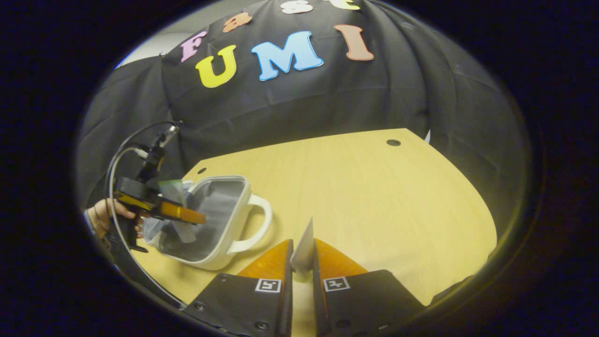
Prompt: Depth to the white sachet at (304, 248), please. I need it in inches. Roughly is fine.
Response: 5

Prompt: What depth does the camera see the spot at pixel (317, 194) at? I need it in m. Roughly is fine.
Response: 0.37

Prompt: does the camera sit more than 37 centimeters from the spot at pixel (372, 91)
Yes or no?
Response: yes

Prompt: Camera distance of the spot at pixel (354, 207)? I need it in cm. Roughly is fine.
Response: 31

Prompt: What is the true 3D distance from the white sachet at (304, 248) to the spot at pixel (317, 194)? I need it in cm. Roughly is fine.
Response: 26

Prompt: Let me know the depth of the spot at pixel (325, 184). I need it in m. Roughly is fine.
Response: 0.40

